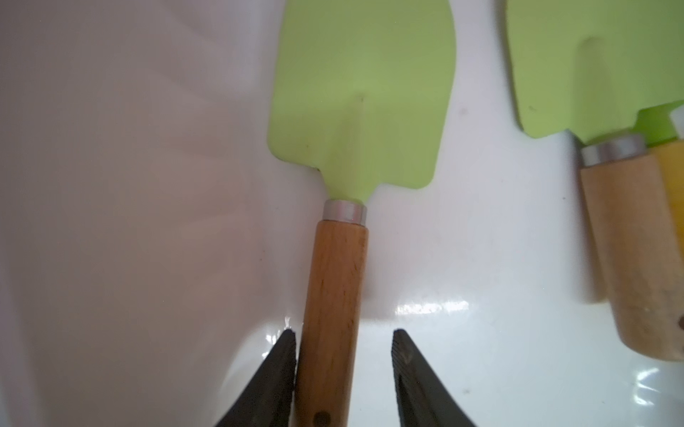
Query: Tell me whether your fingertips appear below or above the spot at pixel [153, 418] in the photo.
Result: above
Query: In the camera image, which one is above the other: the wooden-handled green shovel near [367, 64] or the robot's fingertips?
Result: the wooden-handled green shovel near [367, 64]
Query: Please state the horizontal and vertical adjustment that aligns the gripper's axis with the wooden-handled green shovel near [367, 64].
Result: right 10 millimeters and up 94 millimeters
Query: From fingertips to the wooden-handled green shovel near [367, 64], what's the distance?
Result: 106 millimeters
